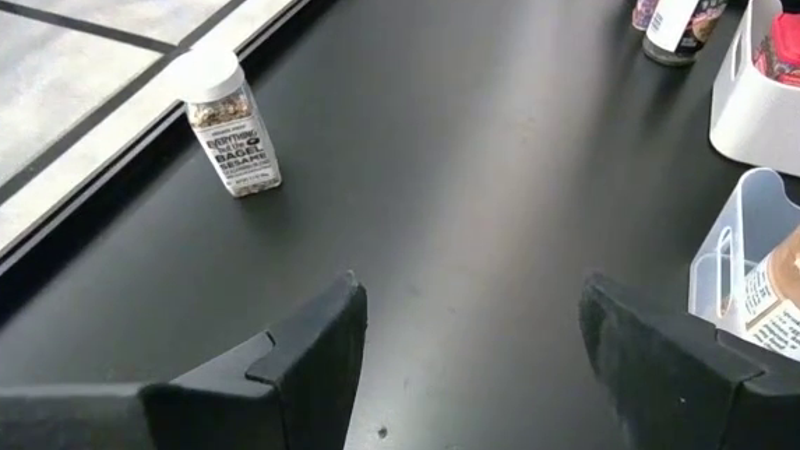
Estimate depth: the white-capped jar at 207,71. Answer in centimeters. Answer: Depth: 29.6cm.
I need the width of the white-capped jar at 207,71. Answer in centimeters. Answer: It's about 4.4cm across.
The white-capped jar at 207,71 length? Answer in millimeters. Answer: I'd say 112mm.
